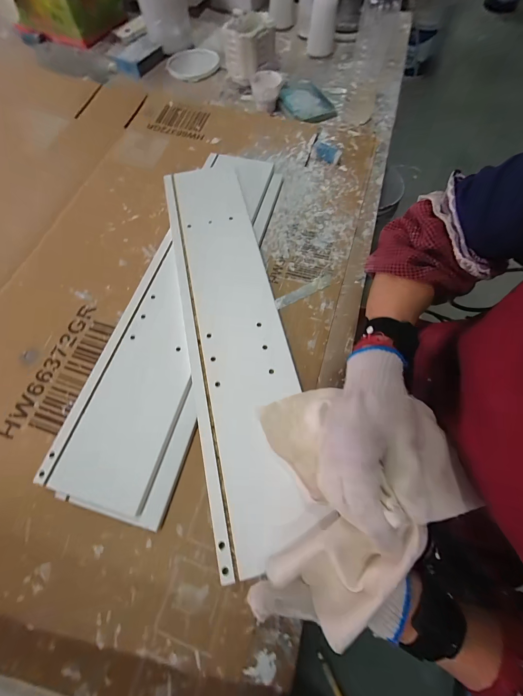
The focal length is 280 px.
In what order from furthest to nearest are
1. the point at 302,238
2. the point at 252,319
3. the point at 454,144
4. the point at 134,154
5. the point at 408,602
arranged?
1. the point at 454,144
2. the point at 134,154
3. the point at 302,238
4. the point at 252,319
5. the point at 408,602

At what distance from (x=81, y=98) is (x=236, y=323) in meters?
0.639

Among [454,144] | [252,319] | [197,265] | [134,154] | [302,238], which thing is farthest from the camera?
[454,144]

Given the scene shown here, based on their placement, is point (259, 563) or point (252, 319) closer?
point (259, 563)

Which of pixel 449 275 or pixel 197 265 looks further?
pixel 197 265

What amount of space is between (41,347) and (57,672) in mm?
345

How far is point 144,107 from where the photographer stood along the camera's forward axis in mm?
593

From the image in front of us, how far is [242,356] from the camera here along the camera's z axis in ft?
1.093

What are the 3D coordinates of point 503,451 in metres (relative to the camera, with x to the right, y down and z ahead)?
(0.216, 0.092, 0.247)

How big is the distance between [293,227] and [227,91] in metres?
0.431

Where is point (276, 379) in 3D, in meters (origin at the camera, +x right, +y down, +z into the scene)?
(0.018, 0.036, 0.321)

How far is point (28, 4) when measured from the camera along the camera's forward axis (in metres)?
0.665

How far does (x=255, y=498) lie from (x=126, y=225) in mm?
460

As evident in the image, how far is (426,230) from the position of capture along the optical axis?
0.855 feet

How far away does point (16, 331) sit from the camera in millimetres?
388

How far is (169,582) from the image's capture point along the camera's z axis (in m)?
0.279

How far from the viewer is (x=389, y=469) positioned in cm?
20.5

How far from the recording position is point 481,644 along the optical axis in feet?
0.726

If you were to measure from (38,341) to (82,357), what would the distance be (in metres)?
0.073

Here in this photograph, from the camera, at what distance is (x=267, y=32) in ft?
1.868

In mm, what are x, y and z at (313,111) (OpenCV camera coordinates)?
(108, -495, 577)

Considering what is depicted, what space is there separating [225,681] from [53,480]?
0.251 metres

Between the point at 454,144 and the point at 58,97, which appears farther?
the point at 454,144
